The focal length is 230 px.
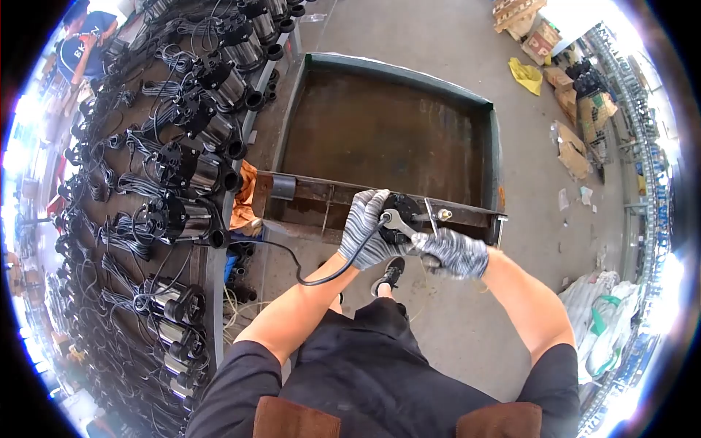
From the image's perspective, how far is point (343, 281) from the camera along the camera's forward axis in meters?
0.40

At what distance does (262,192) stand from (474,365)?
1966 millimetres

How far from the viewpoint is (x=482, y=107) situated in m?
0.67

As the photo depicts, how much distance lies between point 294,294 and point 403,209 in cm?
23.8

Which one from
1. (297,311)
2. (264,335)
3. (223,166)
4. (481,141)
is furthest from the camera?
(481,141)

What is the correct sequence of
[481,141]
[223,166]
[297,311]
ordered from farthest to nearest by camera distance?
[481,141]
[223,166]
[297,311]

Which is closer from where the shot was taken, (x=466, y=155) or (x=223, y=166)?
(x=223, y=166)

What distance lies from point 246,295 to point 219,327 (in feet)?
2.55

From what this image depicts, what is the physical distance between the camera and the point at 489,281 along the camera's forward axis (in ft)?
1.00

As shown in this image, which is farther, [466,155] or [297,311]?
[466,155]

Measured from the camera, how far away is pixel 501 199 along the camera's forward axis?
608 millimetres

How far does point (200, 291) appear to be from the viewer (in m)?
0.50

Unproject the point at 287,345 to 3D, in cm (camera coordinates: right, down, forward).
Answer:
(-9.5, 21.7, 32.0)

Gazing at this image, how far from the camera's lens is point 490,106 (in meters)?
0.64

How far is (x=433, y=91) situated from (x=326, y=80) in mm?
405

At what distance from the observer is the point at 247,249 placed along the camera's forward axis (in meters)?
1.29

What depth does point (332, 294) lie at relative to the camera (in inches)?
15.41

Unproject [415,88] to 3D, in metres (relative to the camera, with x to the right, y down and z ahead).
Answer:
(0.262, -0.474, 0.710)

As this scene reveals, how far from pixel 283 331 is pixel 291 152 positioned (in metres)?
0.60

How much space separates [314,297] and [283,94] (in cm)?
55.5

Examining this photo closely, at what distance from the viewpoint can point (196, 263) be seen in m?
0.55

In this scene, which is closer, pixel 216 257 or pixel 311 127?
pixel 216 257

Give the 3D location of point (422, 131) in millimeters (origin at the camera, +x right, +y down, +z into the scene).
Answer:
(280, -305, 737)
